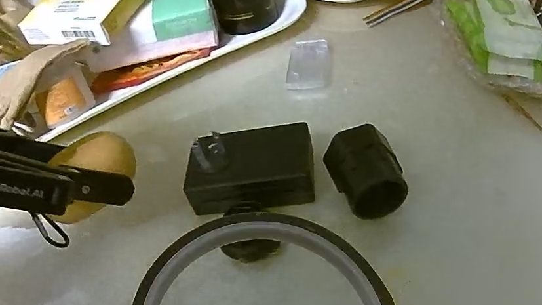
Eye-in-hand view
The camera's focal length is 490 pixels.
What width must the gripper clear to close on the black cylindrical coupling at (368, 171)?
42 mm
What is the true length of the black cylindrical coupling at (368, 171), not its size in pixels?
61 mm
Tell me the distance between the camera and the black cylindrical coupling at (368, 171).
287 mm
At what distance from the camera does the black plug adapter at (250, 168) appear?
321 mm
